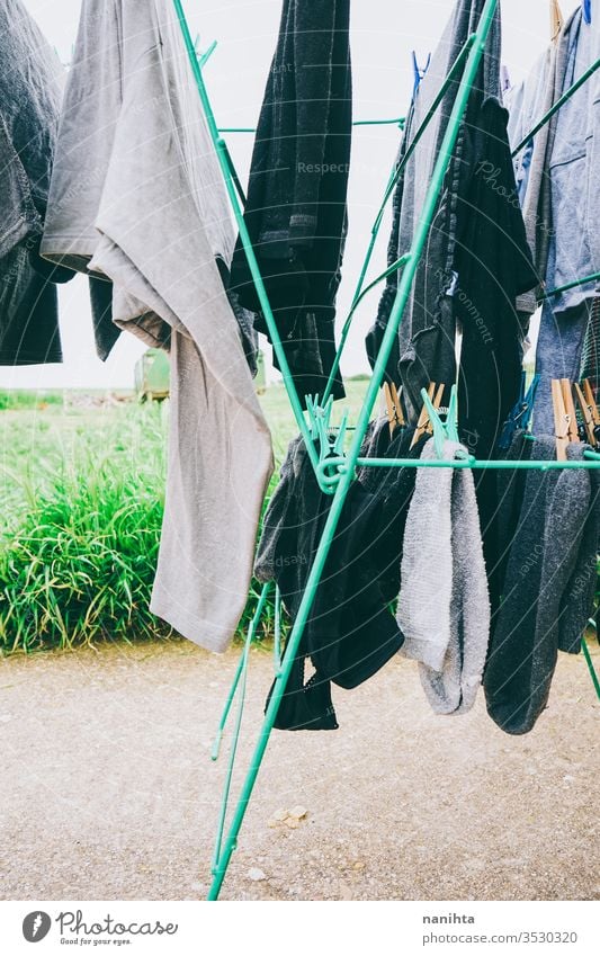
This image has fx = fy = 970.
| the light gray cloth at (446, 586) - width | 7.4 cm |
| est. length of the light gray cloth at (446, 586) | 23.5 cm |
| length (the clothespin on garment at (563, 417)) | 7.4 cm |
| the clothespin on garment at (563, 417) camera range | 87.1 cm |
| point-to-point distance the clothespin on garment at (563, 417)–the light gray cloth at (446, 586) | 18.9 cm |
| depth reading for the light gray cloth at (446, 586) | 82.6 cm |
